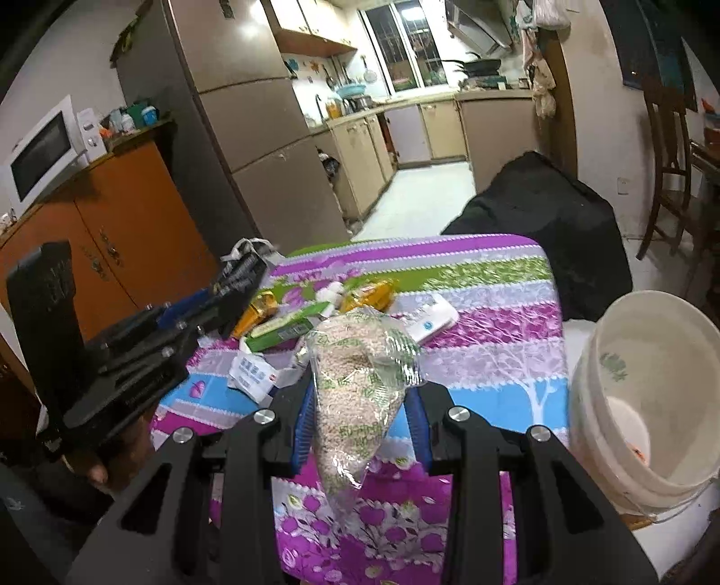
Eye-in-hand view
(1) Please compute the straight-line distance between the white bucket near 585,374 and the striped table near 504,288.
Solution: Approximately 7.9 inches.
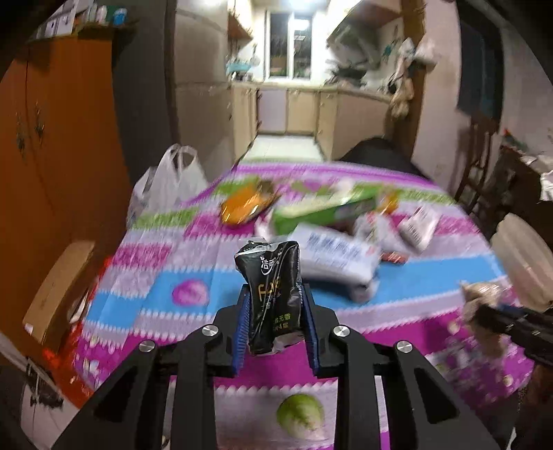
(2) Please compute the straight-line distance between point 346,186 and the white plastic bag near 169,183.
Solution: Approximately 20.1 inches.
